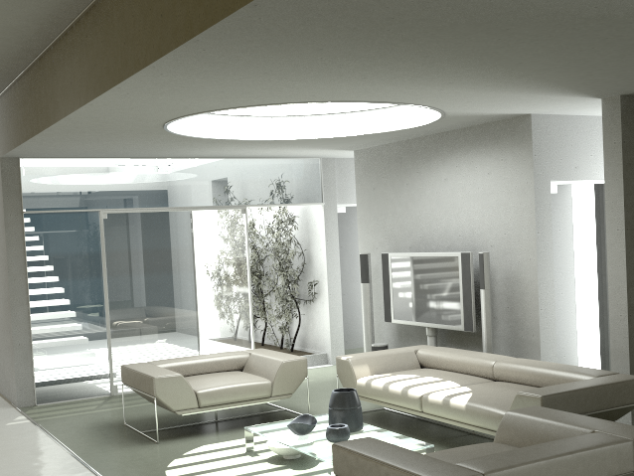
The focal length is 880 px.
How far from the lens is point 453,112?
762cm

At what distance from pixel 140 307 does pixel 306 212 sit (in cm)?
275

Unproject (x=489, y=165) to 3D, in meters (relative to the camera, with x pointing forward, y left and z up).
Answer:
(8.47, -1.66, 0.70)

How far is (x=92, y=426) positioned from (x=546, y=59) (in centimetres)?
545

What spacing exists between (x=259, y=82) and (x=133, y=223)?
4.87m

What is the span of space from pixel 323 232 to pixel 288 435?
201 inches

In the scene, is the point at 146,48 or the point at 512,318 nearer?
the point at 146,48

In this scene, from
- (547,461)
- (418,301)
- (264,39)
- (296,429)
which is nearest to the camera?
(547,461)

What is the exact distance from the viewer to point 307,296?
39.2 ft

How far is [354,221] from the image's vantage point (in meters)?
11.9

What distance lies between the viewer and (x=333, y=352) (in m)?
11.5

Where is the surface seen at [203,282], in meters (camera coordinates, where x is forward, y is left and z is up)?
(10.59, 1.36, -0.54)

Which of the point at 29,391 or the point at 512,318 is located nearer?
the point at 512,318

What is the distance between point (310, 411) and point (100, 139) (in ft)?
10.7

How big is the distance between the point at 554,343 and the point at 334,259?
405 cm

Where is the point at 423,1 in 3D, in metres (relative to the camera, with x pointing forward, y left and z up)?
(3.89, -0.47, 1.03)

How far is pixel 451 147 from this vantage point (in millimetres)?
8982

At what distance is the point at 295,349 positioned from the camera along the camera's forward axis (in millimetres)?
12328

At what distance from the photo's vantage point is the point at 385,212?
10145 millimetres

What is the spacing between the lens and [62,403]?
9702 millimetres

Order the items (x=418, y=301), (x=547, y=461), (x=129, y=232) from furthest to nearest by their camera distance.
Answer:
(x=129, y=232)
(x=418, y=301)
(x=547, y=461)

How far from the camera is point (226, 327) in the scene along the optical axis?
10717 mm
